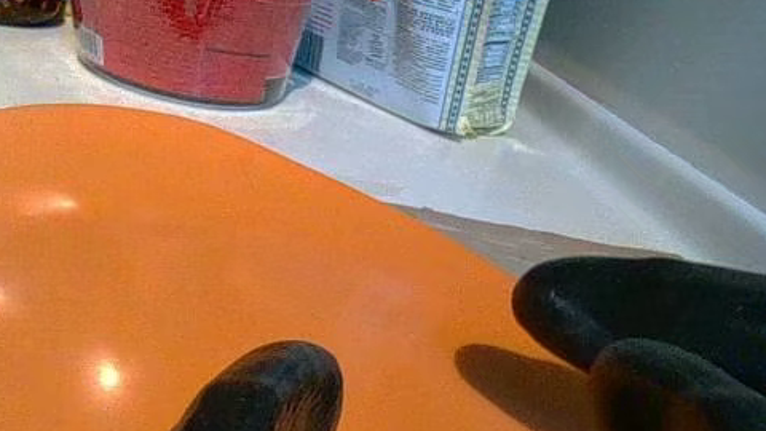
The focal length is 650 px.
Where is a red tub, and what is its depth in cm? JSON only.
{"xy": [189, 5], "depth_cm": 28.0}
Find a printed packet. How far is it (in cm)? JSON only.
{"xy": [438, 21], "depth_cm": 33.8}
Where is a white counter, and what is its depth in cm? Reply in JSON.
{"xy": [605, 182], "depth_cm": 37.0}
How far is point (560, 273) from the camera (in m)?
0.146
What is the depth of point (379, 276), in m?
0.194
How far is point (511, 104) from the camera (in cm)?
40.1
